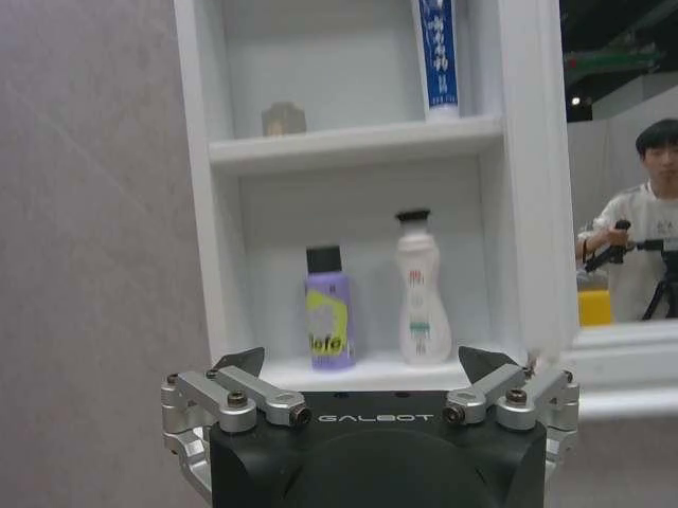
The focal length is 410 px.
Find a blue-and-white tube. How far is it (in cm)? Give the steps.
Location: (436, 55)
Edge pixels: (420, 60), (456, 59)
Size in pixels = √((456 - 420)² + (60 - 59)²) = 36 px
Actual size ≈ 3.4 cm
Depth = focal length · actual size / size in pixels = 410 · 3.4 / 36 = 38.7 cm
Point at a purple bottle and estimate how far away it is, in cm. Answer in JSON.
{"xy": [327, 323], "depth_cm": 36.8}
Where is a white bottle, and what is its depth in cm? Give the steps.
Location: (423, 301)
Edge pixels: (413, 210), (428, 363)
Size in pixels = √((428 - 413)² + (363 - 210)²) = 154 px
Actual size ≈ 13.6 cm
Depth = focal length · actual size / size in pixels = 410 · 13.6 / 154 = 36.2 cm
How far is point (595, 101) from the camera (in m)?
0.365
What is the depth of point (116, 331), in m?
0.445
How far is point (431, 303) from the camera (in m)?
0.356
